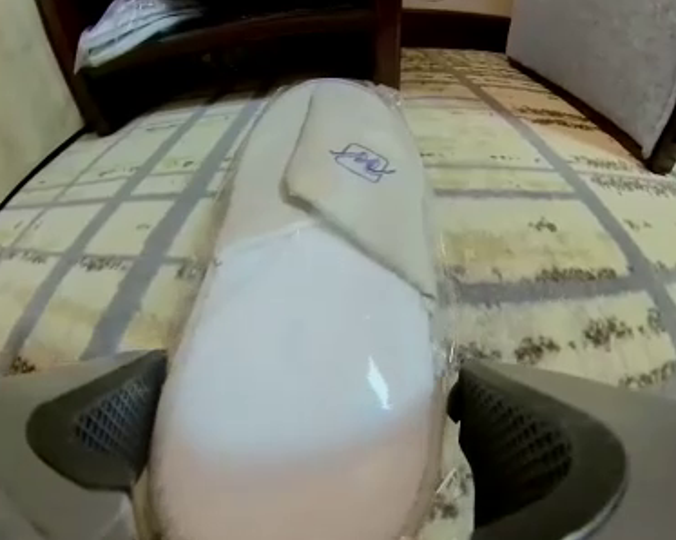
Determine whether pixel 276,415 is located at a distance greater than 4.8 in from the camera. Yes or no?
no
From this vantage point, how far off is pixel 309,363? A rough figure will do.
3 in
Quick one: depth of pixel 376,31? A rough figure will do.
9 in
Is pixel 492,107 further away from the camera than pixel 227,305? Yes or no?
yes
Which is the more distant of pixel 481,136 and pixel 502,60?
pixel 502,60
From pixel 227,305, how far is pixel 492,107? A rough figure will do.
16 in
